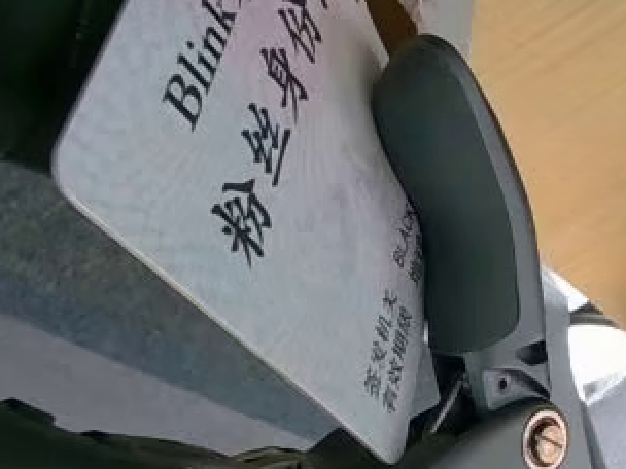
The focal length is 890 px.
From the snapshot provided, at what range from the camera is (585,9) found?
283 mm

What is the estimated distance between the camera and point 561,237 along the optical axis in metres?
0.362

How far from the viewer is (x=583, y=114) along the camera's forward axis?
315 mm

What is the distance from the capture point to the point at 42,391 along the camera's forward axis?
1.619 metres

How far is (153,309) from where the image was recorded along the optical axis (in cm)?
149.1

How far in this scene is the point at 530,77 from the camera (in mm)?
300

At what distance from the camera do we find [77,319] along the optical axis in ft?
4.904

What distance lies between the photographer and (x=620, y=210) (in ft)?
1.157
